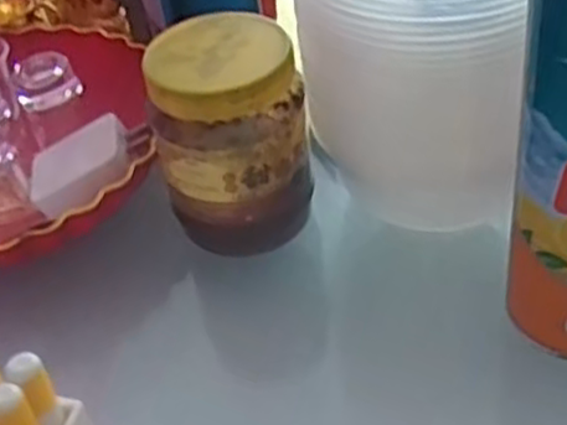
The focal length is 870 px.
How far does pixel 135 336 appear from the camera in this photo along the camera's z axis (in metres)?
0.501

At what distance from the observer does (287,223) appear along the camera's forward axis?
0.445 meters

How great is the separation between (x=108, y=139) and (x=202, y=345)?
13.3 centimetres

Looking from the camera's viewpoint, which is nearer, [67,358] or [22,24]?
[67,358]

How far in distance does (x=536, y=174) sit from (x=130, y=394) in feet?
0.927

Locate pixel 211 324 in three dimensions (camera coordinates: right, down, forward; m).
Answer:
(-0.042, 0.065, 0.512)

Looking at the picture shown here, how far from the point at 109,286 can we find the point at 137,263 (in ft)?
0.065

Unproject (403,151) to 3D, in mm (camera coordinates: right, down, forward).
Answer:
(57, -29, 410)

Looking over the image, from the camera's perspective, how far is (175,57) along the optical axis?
0.403 metres

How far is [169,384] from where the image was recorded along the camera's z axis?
1.686 ft

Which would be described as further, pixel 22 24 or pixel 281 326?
pixel 22 24

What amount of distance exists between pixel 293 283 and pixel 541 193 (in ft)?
0.683

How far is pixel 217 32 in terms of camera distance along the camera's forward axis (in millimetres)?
418

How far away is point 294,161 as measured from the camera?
1.380 feet

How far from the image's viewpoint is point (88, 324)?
49.0 centimetres

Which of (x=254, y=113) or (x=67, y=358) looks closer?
(x=254, y=113)

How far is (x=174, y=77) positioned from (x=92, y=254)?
5.20 inches

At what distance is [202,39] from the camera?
0.415 meters

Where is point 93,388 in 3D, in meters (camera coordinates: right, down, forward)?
(-0.108, 0.100, 0.499)

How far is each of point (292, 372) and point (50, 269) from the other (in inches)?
6.10

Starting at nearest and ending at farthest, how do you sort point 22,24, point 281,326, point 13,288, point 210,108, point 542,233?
point 542,233
point 210,108
point 13,288
point 281,326
point 22,24

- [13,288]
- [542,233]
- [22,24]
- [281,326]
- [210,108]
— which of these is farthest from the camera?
[22,24]

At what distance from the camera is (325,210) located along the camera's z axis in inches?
19.19
